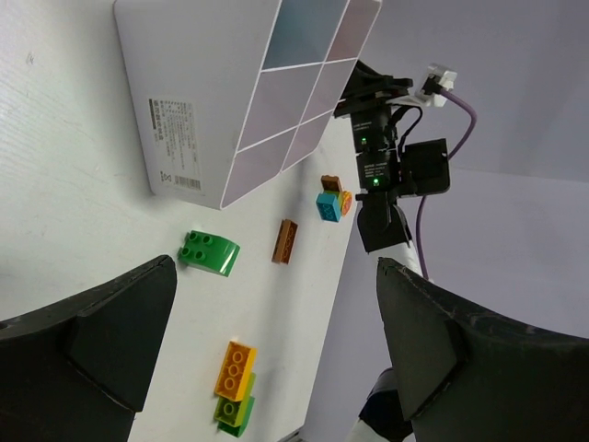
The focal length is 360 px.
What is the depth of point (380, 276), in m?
0.142
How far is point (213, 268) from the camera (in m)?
0.330
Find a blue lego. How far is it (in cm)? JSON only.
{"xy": [328, 204], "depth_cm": 64.8}
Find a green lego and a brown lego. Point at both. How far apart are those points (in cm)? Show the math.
Green lego: at (207, 252), depth ~ 33.4 cm
Brown lego: at (287, 232), depth ~ 52.8 cm
Offset in the image plane ~ 7.5 cm
Depth offset = 52.8 - 33.4 = 19.4 cm
Distance = sqrt(offset in the image plane**2 + depth offset**2) = sqrt(7.5**2 + 19.4**2) = 20.8 cm
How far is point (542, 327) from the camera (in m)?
0.765
